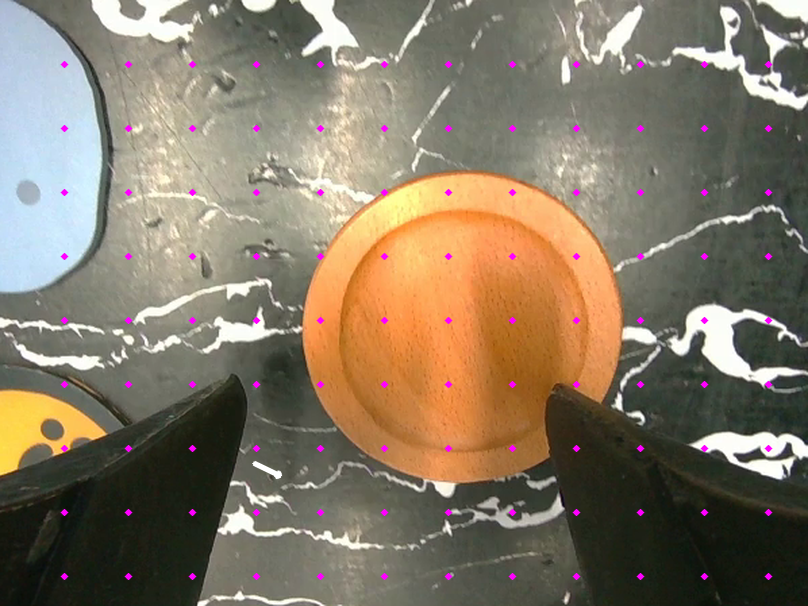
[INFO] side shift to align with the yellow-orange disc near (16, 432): Left: 12 cm
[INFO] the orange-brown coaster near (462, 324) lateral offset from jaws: Right: 2 cm
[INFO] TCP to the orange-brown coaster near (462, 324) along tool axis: 1 cm
